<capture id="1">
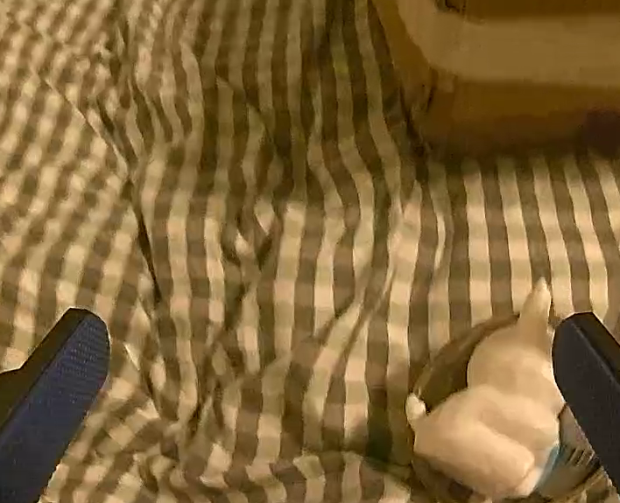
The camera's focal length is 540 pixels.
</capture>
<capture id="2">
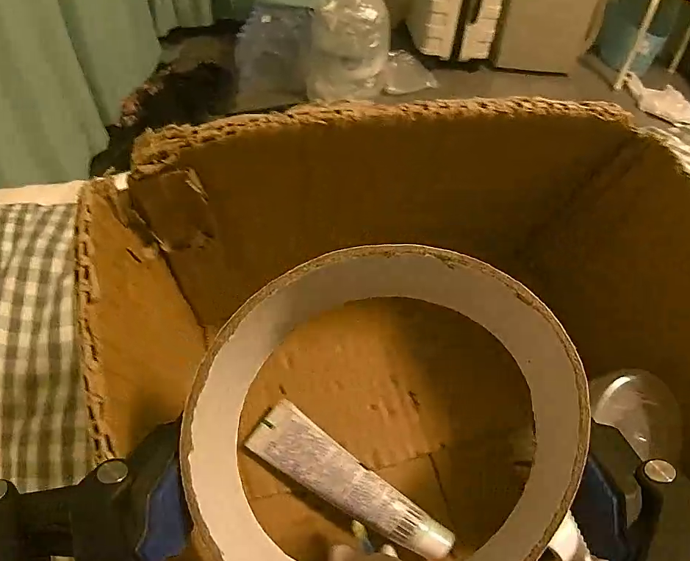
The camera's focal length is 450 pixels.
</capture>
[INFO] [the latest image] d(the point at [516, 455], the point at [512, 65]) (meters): 1.768
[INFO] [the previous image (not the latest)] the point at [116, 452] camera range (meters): 0.216
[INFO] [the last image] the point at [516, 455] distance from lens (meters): 0.229
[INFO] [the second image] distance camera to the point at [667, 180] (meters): 0.160
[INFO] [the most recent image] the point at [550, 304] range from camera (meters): 0.267
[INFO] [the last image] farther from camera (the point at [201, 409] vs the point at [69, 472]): point at [69, 472]
